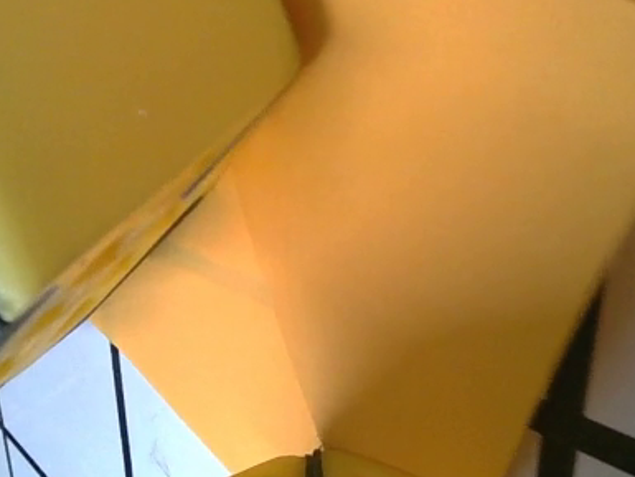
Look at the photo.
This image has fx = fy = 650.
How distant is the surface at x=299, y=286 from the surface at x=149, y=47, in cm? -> about 3.9cm
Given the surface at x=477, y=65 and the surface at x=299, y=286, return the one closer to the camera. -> the surface at x=477, y=65
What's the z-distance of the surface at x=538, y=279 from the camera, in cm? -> about 6.4cm
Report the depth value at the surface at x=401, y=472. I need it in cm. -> about 8.1cm
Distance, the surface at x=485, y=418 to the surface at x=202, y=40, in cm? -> about 5.0cm
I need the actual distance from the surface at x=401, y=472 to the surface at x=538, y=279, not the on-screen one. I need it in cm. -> about 3.3cm
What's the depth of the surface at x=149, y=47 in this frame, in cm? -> about 6.1cm
